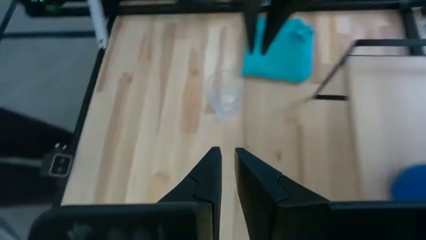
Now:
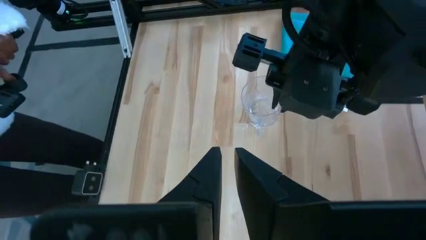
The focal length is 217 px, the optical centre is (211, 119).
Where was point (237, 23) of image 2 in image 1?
[208, 23]
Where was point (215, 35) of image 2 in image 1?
[187, 32]
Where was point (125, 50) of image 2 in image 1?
[101, 41]
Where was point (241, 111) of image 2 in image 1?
[208, 102]
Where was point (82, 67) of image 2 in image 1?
[57, 59]
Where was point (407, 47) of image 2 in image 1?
moved
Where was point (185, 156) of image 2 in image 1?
[153, 142]
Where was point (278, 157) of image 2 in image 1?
[237, 143]
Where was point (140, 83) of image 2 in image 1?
[114, 72]
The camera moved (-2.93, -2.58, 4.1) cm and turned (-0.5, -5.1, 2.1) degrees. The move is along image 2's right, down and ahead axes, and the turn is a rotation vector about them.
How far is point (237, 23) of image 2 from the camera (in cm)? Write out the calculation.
Same point in image 1: (208, 23)
Lens distortion: small
Without the rotation = (208, 23) rotated by (0.5, 5.1, -2.1) degrees = (224, 20)
Shift in x = 224 − 237 = -13 px
Pixels from centre = 224 − 211 = 13 px
Depth = (focal length × move right − pixels from centre × move ahead) ÷ shift = (217 × (-2.93) − 13 × 4.1) ÷ (-13) = (-635.81 − 53.3) ÷ (-13) = -689.11 ÷ (-13) = 53.0 cm
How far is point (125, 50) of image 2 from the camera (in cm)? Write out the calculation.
Same point in image 1: (101, 41)
Lens distortion: small
Without the rotation = (101, 41) rotated by (0.5, 5.1, -2.1) degrees = (121, 46)
Shift in x = 121 − 125 = -4 px, too small to triangulate
Estimated depth ≈ 56.1 cm
